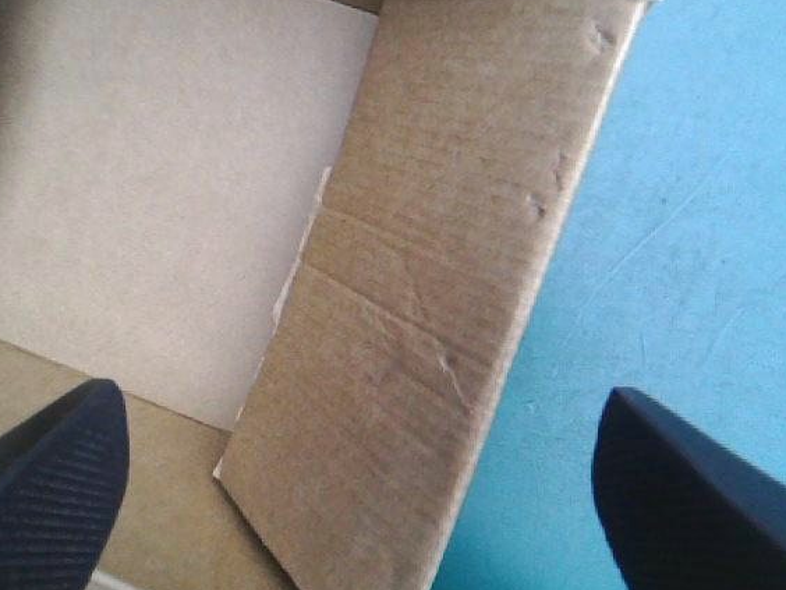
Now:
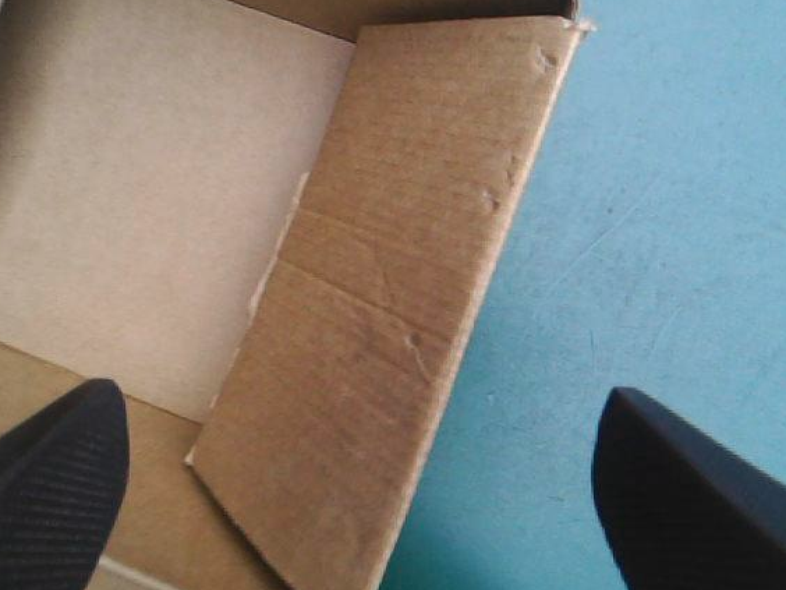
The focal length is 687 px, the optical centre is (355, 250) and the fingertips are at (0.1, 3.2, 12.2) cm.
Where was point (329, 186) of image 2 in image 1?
[353, 183]
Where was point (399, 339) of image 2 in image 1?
[433, 360]
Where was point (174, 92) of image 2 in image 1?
[179, 74]
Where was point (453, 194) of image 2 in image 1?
[492, 198]
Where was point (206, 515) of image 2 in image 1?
[233, 534]
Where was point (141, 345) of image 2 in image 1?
[159, 349]
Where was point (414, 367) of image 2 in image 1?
[450, 392]
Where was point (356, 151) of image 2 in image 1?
[381, 144]
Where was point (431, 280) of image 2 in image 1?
[468, 296]
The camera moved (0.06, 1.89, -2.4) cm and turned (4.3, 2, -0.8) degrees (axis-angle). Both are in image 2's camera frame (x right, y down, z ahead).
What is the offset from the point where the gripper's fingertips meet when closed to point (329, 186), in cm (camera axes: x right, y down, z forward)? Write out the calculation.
In image 1: (353, 183)
Lens distortion: small
Without the rotation = (353, 183) rotated by (-4.3, -2, 0.8) degrees = (330, 235)
Parallax in y = 235 - 186 = 49 px
Pixels from centre = 235 - 250 = -15 px
Depth = (focal length * move down - pixels from centre * move ahead) / parallax = (687 * 1.89 - (-15) * (-2.4)) / 49 = (1298.43 - 36) / 49 = 1262.43 / 49 = 25.8 cm
Right of the camera = (x - centre x) * depth / focal length = (329 - 355) * 25.8 / 687 = -1.0 cm
Down from the camera = (y - centre y) * depth / focal length = (186 - 250) * 25.8 / 687 = -2.4 cm
Offset = (right, down, depth) - fingertips = (-1.0, -2.4, 25.8) - (0.1, 3.2, 12.2) = (-1.1, -5.6, 13.6) cm
Between the fingers? no
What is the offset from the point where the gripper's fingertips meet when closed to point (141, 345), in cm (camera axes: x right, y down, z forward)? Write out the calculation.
In image 1: (159, 349)
Lens distortion: small
Without the rotation = (159, 349) rotated by (-4.3, -2, 0.8) degrees = (128, 401)
Parallax in y = 401 - 345 = 56 px
Pixels from centre = 401 - 250 = 151 px
Depth = (focal length * move down - pixels from centre * move ahead) / parallax = (687 * 1.89 - 151 * (-2.4)) / 56 = (1298.43 - (-362.4)) / 56 = 1660.83 / 56 = 29.7 cm
Right of the camera = (x - centre x) * depth / focal length = (141 - 355) * 29.7 / 687 = -9.3 cm
Down from the camera = (y - centre y) * depth / focal length = (345 - 250) * 29.7 / 687 = 4.1 cm
Offset = (right, down, depth) - fingertips = (-9.3, 4.1, 29.7) - (0.1, 3.2, 12.2) = (-9.4, 0.9, 17.5) cm
Between the fingers? no
